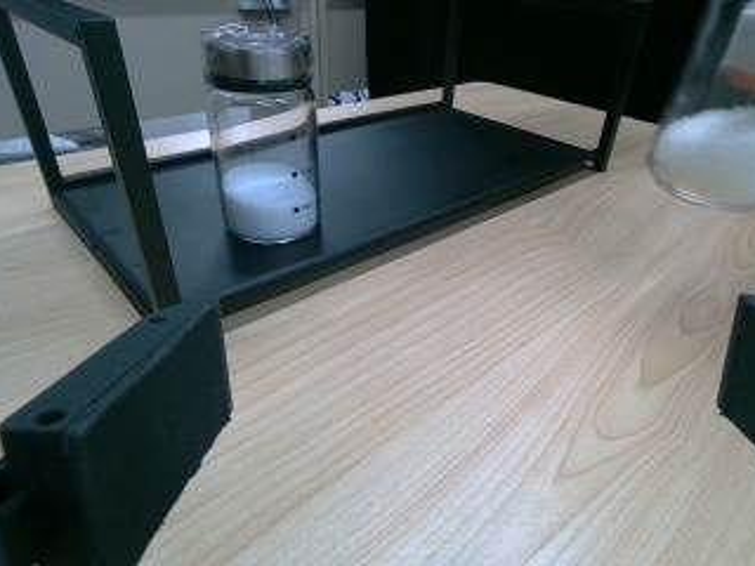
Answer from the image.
The object referred to as the small jar at (260,104) is roughly 12.0 centimeters long.
The span of the small jar at (260,104) from edge to edge is 5.9 centimeters.
